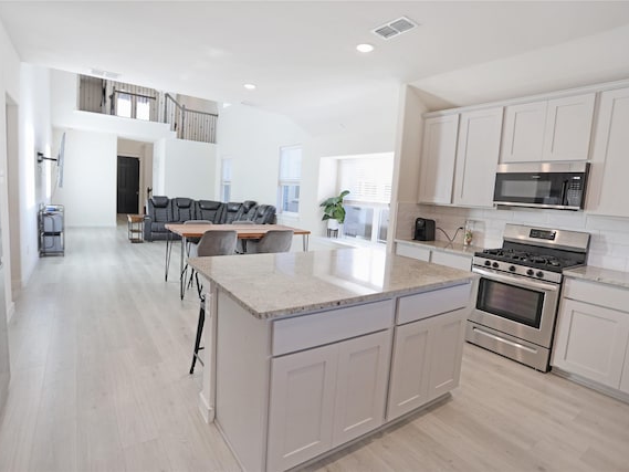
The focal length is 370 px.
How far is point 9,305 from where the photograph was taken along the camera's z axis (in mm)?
3427

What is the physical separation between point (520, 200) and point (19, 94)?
5263 mm

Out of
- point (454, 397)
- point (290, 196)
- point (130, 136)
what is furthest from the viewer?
point (130, 136)

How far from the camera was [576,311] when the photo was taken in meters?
2.77

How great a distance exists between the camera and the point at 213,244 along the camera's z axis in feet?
13.1

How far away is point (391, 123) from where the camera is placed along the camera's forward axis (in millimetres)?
4762

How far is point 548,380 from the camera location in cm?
285

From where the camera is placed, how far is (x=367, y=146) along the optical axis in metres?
5.16

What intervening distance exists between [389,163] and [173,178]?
6886mm

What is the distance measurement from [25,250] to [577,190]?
5940 mm

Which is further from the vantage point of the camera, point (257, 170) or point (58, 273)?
point (257, 170)

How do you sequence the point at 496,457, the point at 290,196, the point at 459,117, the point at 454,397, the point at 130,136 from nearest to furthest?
the point at 496,457
the point at 454,397
the point at 459,117
the point at 290,196
the point at 130,136

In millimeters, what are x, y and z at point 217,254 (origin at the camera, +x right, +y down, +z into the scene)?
(-1082, 209, 4070)

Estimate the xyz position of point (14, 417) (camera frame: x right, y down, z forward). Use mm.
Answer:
(-1655, 1001, 2014)

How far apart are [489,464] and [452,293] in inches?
35.9

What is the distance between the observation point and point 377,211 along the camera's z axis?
5335 millimetres

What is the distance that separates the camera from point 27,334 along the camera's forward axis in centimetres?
307

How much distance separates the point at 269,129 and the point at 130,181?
25.3 feet

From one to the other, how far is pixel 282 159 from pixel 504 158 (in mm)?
4759

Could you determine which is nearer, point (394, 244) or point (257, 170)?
point (394, 244)

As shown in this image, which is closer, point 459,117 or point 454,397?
point 454,397

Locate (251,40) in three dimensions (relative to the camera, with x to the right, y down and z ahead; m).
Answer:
(-0.53, -1.63, 3.06)

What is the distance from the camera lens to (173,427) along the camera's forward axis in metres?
2.03
